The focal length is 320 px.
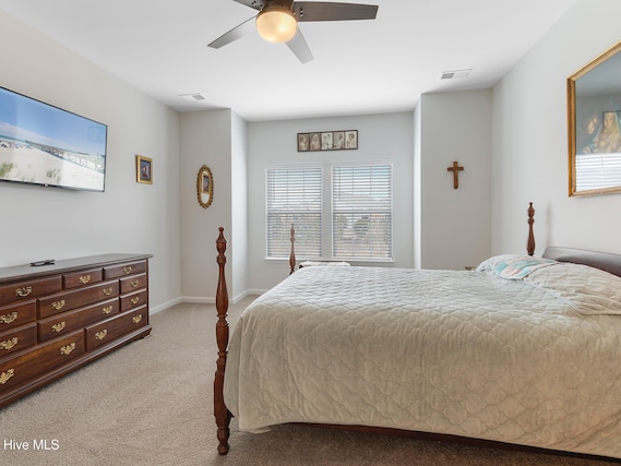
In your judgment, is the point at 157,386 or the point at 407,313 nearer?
the point at 407,313

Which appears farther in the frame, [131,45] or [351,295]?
[131,45]

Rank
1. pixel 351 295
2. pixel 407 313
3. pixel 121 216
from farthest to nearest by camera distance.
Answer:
1. pixel 121 216
2. pixel 351 295
3. pixel 407 313

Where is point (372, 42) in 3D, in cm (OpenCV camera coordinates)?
(56, -171, 285)

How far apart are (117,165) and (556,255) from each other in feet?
14.3

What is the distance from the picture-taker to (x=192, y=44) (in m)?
2.85

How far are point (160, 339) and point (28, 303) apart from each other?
132 cm

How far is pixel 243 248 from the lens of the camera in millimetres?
5068

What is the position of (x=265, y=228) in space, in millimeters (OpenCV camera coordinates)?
(-734, -69, 5195)

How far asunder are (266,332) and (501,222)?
335 centimetres

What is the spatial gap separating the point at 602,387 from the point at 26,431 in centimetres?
295

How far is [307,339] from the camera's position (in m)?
1.53

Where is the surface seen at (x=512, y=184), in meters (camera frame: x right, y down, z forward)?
(2.19, -0.52, 3.46)

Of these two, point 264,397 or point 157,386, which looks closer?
point 264,397

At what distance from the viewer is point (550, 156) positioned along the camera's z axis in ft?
8.98

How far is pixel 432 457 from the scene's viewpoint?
1611 mm

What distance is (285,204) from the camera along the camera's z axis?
5170mm

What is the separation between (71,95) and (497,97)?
458 centimetres

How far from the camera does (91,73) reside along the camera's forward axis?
3.21m

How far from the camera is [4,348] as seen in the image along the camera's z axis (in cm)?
201

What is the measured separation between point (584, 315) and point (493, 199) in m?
2.80

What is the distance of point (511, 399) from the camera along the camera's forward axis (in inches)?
54.0

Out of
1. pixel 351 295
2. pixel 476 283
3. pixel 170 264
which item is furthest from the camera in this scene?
pixel 170 264
